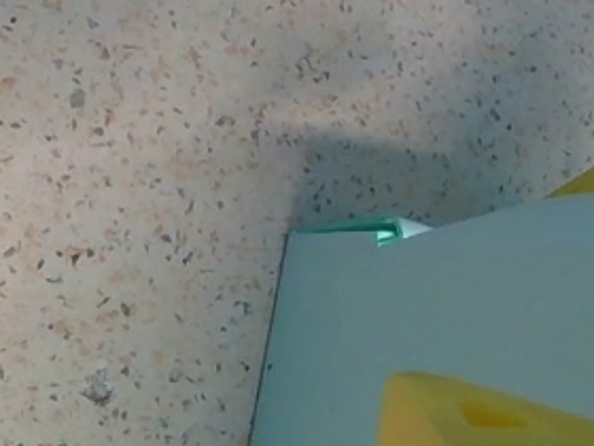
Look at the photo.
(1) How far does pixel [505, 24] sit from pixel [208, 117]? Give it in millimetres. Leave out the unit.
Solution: 131
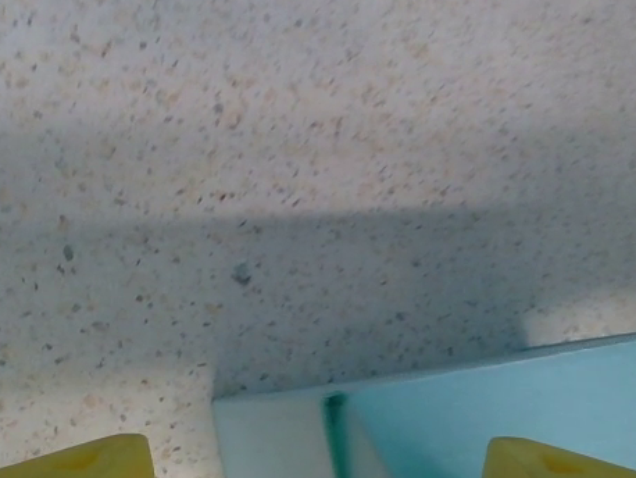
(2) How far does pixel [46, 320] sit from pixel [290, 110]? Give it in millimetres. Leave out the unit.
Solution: 132
